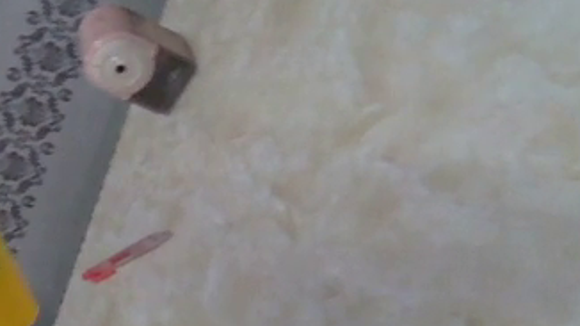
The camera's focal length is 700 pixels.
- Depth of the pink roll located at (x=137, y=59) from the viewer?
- Depth: 56.5 centimetres.
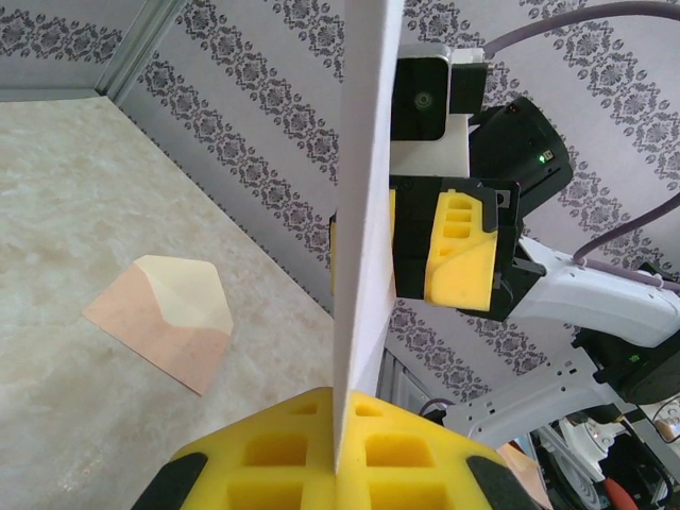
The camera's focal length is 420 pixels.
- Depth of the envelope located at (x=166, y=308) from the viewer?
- Depth: 53.0 centimetres.
